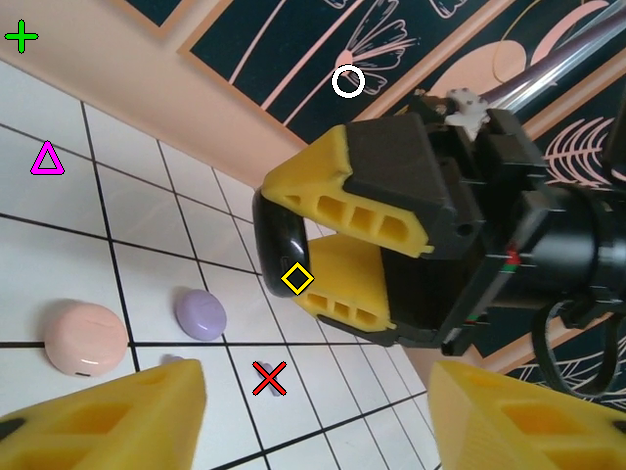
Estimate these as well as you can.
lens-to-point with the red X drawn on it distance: 37.7 centimetres
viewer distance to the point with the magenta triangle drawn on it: 33.8 centimetres
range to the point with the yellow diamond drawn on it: 15.0 centimetres
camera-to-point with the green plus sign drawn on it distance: 38.7 centimetres
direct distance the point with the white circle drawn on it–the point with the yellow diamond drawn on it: 54.5 centimetres
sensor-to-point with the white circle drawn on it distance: 62.1 centimetres
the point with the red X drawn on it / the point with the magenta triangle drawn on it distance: 28.6 centimetres
